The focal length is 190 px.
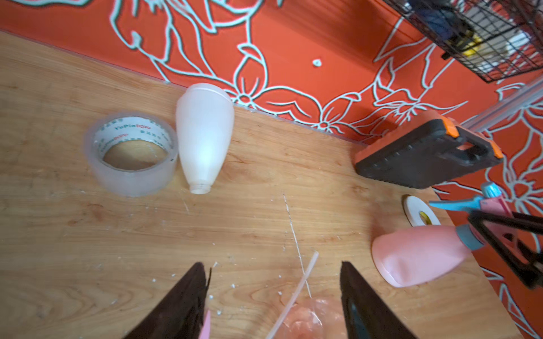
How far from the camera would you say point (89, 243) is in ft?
0.65

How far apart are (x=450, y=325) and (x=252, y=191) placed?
1.406ft

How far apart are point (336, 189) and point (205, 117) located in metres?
0.29

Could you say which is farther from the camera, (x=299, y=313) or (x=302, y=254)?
(x=302, y=254)

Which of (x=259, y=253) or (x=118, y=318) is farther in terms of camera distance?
(x=259, y=253)

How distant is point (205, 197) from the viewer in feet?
0.91

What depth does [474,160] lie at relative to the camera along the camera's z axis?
41.3 cm

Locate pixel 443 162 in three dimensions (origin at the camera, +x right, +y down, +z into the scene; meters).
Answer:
(0.363, -0.003, 0.409)

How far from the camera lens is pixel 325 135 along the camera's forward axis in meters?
0.51

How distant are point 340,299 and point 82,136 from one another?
1.369ft

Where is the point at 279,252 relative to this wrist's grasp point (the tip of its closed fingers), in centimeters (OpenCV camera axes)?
(0.7, 7.3, 18.6)

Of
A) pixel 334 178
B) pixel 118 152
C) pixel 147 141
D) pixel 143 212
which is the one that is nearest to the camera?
pixel 143 212

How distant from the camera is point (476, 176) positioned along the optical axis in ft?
1.99

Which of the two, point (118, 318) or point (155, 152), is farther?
point (155, 152)

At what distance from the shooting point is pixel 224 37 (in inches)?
13.39

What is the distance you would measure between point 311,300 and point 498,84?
0.71m

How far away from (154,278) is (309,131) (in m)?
0.41

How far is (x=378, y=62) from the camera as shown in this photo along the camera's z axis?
414 millimetres

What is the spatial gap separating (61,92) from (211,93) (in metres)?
0.21

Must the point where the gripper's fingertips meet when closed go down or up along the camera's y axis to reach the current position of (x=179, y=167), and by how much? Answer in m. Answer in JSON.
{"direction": "up", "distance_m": 0.046}

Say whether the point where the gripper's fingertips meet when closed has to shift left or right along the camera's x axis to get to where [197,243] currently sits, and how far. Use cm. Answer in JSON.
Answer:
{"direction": "left", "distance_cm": 9.9}

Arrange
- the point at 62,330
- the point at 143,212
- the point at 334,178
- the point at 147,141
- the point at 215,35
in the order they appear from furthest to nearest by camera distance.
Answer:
1. the point at 334,178
2. the point at 215,35
3. the point at 147,141
4. the point at 143,212
5. the point at 62,330

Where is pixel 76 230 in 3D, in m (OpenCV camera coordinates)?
(-0.208, 0.066, 0.199)

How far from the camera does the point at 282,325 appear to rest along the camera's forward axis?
234 millimetres

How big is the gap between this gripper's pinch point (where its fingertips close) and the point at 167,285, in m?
0.18

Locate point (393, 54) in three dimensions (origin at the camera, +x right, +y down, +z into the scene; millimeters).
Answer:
(252, -218, 404)

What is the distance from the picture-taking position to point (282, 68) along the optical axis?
0.40 m
